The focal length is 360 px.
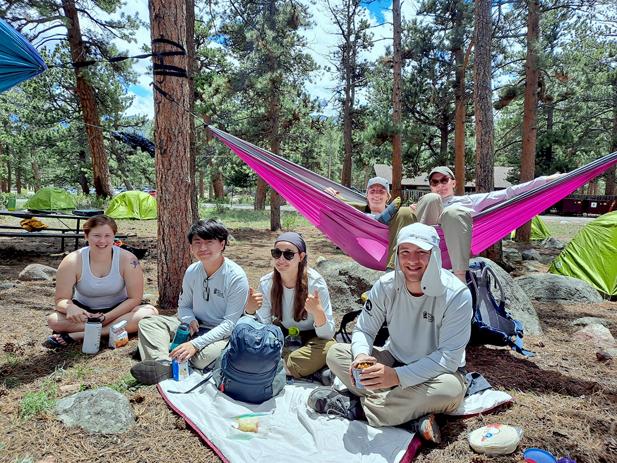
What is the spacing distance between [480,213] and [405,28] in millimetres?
9740

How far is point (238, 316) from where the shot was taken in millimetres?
2064

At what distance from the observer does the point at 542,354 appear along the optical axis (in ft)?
7.82

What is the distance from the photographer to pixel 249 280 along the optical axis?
13.5 feet

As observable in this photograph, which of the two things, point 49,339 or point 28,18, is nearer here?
point 49,339

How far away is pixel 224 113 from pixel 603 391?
332 inches

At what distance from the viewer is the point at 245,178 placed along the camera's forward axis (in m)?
17.9

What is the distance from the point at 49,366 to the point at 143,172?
14.2 meters

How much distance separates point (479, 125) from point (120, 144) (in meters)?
13.7

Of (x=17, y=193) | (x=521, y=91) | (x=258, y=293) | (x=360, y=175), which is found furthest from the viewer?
(x=360, y=175)

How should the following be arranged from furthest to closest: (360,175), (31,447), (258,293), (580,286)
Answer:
1. (360,175)
2. (580,286)
3. (258,293)
4. (31,447)

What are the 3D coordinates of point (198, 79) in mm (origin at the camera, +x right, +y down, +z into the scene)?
(-2323, -3204, 7648)

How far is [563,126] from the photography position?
33.6 feet

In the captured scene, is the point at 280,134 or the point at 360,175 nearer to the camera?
the point at 280,134

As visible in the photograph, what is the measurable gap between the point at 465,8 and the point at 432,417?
34.3 ft

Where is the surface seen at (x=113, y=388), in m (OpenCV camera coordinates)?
(-0.99, 0.80, 1.85)

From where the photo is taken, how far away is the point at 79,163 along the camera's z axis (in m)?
14.3

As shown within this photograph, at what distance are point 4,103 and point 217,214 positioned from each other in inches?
399

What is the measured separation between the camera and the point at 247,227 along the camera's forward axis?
370 inches

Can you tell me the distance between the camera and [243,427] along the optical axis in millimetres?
1519

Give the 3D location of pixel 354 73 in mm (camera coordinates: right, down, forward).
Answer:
(1383, -4751, 10891)

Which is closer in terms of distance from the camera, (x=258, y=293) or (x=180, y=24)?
(x=258, y=293)

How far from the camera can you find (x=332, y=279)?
3.49 m
